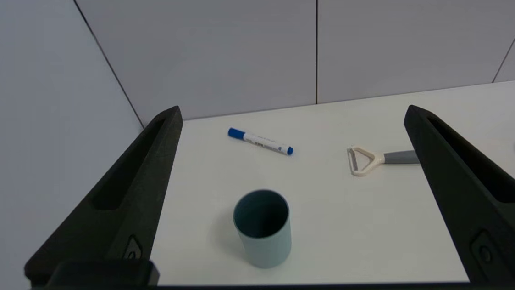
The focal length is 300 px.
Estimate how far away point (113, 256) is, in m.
0.07
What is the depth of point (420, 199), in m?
0.48
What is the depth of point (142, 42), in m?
0.54
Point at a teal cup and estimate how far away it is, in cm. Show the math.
Location: (261, 210)
Edge pixels: (259, 190), (265, 268)
Apparent size = √((265 - 259)² + (268 - 190)²) = 78 px
True size ≈ 11.1 cm
Depth = focal length · true size / apparent size = 300 · 11.1 / 78 = 42.7 cm
